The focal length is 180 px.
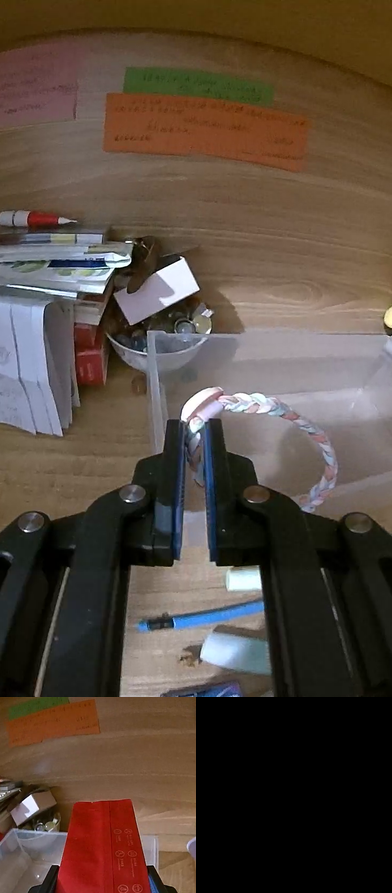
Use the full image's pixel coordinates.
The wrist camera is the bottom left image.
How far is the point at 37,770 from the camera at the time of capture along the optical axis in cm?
38.6

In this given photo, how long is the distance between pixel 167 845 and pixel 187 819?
0.067 metres

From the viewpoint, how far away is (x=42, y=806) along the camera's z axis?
0.351 meters

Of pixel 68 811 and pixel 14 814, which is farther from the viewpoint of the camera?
pixel 68 811

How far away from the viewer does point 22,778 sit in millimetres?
406

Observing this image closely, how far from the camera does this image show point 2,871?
0.271 meters

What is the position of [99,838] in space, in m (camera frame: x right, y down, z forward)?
(0.001, 0.029, 0.122)

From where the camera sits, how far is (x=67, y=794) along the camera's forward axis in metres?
0.391

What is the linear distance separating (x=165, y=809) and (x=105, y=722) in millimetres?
197

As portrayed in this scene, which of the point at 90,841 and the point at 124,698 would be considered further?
the point at 124,698

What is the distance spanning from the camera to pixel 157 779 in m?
0.324

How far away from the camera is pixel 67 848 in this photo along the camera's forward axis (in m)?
0.115

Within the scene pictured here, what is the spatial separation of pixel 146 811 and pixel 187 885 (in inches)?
6.45

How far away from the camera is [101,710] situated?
0.301m

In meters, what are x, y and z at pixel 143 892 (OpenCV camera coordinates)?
(0.024, 0.050, 0.085)

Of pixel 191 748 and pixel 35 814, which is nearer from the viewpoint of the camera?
pixel 191 748

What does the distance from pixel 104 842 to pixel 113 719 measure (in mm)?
247
